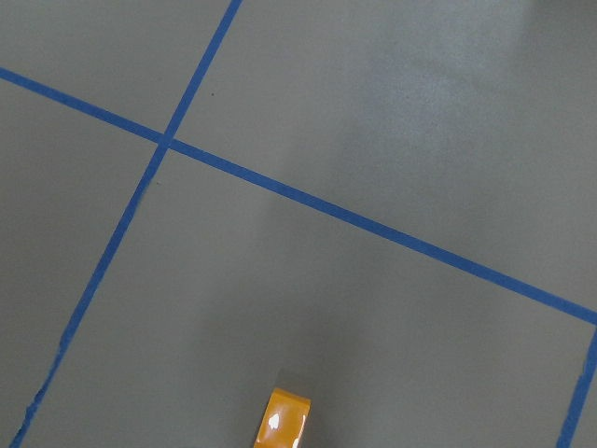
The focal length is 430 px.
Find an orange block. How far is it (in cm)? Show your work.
Position in the image: (283, 425)
Edge pixels: (264, 417), (302, 429)
Size in pixels = √((302 − 264)² + (429 − 417)²) = 40 px
Actual size ≈ 3.0 cm
Distance from the camera = focal length × actual size ÷ size in pixels = 430 × 3.0 ÷ 40 = 32.2 cm
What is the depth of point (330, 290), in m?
0.364
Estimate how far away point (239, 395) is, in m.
0.354
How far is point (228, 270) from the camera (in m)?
0.372
